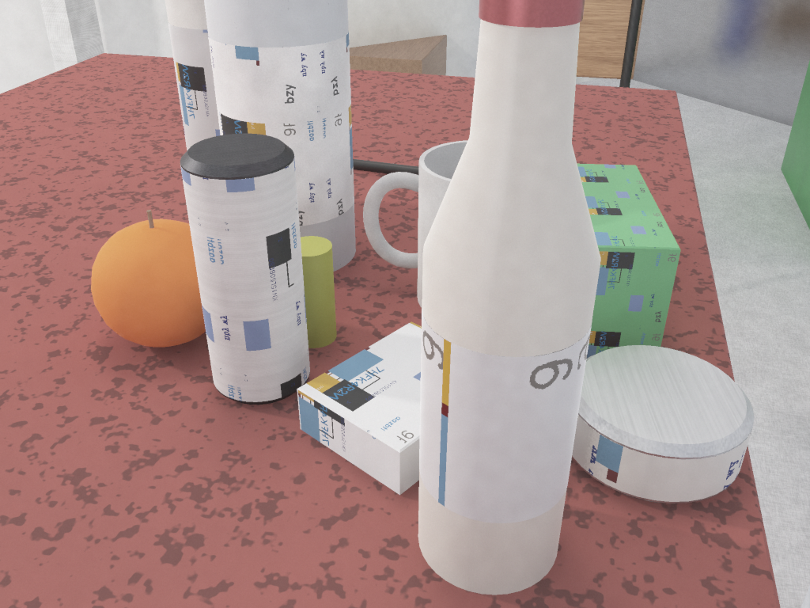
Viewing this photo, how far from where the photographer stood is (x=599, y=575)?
0.316 m

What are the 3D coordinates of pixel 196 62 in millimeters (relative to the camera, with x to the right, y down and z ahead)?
(-144, -166, 531)

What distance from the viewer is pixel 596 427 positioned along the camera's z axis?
348mm

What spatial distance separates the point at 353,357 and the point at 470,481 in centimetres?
13.8

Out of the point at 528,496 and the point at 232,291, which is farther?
the point at 232,291

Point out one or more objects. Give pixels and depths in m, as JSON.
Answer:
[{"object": "bottle", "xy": [507, 311], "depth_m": 0.241}, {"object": "can", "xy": [248, 264], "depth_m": 0.364}]

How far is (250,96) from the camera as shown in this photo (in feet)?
1.534

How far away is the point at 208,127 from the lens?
55.4 centimetres

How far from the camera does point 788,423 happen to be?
5.760ft

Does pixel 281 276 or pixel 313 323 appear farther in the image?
pixel 313 323

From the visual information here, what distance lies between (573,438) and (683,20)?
4.192m

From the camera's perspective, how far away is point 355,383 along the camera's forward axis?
1.257ft

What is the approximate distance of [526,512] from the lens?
0.286m

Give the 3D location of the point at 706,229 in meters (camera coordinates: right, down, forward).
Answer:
(1.033, -0.253, 2.639)

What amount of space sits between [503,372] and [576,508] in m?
0.127

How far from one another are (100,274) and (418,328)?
0.177m

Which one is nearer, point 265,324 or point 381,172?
point 265,324

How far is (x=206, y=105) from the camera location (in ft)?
1.789
